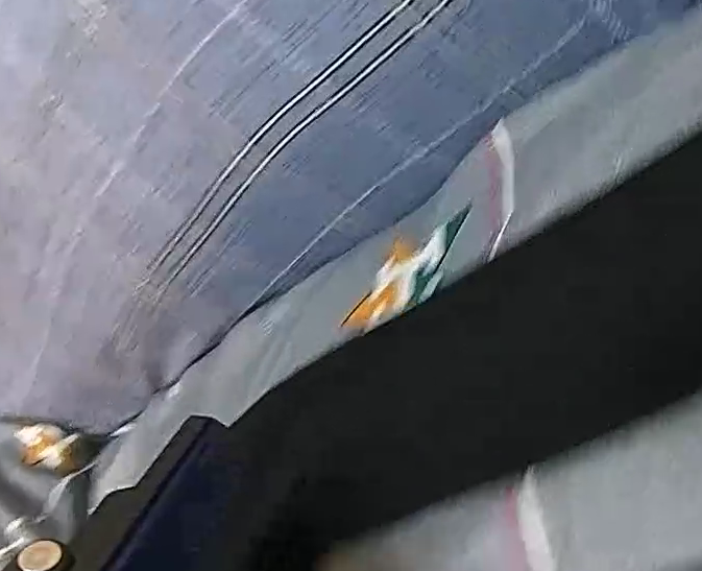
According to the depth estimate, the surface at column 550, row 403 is 260mm from the camera.
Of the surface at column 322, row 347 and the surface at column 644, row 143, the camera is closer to the surface at column 644, row 143.
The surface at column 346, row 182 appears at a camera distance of 441mm.
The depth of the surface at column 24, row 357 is 620mm.
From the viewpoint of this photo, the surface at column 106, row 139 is 442mm away.
